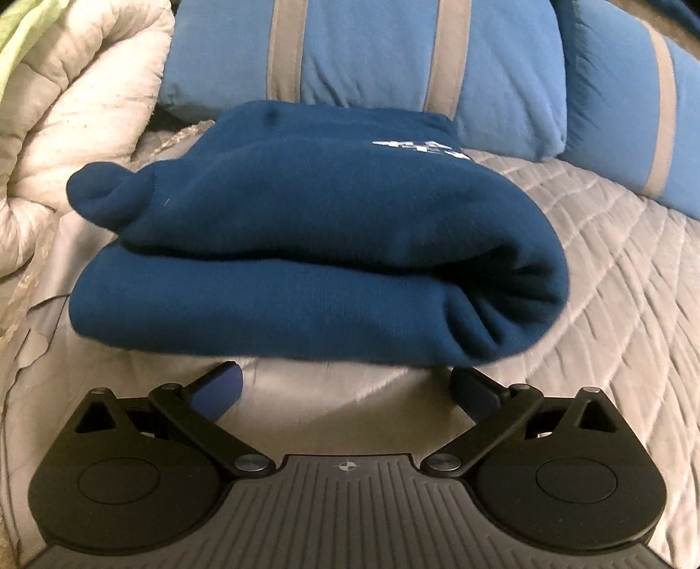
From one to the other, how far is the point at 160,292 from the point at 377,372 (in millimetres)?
99

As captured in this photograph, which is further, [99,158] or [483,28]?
[483,28]

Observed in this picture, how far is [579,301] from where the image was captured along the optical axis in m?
0.166

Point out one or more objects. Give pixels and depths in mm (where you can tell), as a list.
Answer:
- grey quilted bedcover (613, 307): 162 mm
- cream duvet (79, 110)
- blue striped pillows (394, 57): 293 mm
- navy sweatshirt (315, 245): 113 mm

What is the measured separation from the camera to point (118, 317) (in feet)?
0.397

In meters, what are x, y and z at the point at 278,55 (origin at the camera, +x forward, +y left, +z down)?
(0.293, 0.081, -0.271)

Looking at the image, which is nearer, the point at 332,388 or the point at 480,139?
the point at 332,388

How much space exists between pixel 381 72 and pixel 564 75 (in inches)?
10.01

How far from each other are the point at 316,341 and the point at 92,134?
1.007 feet

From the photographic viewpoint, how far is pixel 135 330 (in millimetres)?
123

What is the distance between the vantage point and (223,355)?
134mm

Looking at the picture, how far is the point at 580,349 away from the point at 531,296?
7.6 cm

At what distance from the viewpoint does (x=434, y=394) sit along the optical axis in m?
0.127

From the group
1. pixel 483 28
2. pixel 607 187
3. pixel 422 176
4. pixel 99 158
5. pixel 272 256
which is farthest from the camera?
pixel 607 187

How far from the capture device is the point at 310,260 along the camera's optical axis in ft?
0.394

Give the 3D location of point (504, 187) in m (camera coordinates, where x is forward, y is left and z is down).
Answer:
(0.101, -0.055, -0.036)

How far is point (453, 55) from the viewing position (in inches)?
11.18

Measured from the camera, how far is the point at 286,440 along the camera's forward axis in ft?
0.367
